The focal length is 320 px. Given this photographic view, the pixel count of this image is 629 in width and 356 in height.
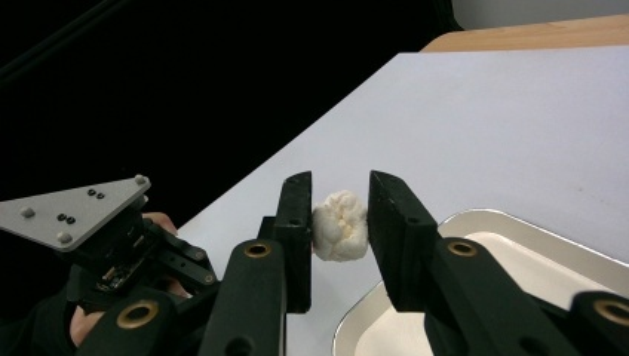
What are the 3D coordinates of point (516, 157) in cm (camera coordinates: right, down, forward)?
(16.9, -1.6, 26.7)

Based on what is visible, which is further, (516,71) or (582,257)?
(516,71)

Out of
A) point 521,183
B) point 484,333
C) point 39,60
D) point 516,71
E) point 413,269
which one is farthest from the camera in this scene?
point 39,60

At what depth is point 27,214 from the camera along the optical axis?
0.614 feet

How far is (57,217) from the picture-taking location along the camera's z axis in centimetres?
18.6

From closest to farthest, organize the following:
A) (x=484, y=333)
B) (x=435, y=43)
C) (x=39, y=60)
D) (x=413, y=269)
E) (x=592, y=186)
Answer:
1. (x=484, y=333)
2. (x=413, y=269)
3. (x=592, y=186)
4. (x=435, y=43)
5. (x=39, y=60)

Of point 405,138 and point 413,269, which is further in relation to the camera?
point 405,138

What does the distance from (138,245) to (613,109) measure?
14.85 inches

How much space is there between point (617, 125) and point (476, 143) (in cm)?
9.8

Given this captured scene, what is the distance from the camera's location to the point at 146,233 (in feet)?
0.77

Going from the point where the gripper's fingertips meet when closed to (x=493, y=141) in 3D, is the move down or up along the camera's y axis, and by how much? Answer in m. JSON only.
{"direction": "up", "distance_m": 0.040}

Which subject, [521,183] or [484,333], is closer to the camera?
[484,333]

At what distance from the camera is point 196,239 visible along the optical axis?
450 mm

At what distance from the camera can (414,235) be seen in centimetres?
7.2

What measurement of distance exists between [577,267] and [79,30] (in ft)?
3.70

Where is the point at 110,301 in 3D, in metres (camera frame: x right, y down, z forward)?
(-0.134, 0.082, 0.211)

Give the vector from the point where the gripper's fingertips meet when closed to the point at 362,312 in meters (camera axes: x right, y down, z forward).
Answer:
(0.025, 0.086, 0.110)

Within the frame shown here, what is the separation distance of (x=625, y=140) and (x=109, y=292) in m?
0.37

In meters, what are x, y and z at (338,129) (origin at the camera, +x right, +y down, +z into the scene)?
(0.037, -0.070, 0.475)

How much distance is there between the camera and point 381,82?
520 mm

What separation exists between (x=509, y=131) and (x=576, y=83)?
7.5cm

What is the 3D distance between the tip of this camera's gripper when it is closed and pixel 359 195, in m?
0.23

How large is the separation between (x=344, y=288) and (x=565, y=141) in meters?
0.21

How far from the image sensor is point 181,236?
48.2 cm

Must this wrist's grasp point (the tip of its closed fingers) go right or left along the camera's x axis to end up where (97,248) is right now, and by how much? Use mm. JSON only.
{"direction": "left", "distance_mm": 138}

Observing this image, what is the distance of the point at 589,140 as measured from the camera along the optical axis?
0.799ft

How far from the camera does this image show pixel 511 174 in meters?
0.26
